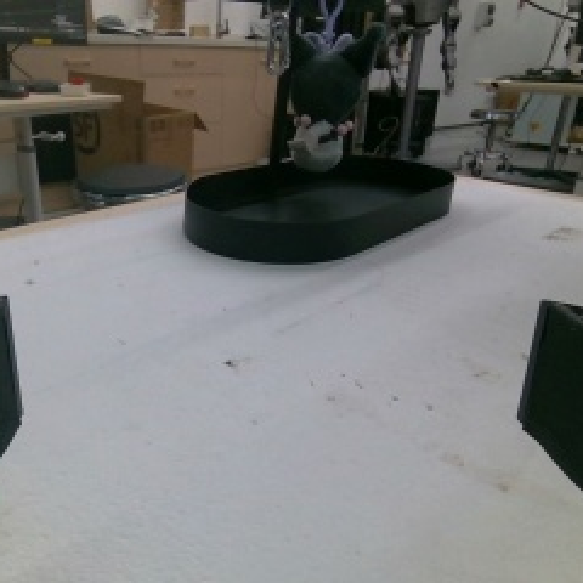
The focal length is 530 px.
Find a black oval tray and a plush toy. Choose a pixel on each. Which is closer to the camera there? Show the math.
Black oval tray: at (372, 193), depth ≈ 55.5 cm
Plush toy: at (331, 66), depth ≈ 46.0 cm
Depths: 46.0 < 55.5
Closer: plush toy
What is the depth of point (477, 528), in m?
0.166
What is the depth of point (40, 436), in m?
0.204
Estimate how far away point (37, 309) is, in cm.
30.2
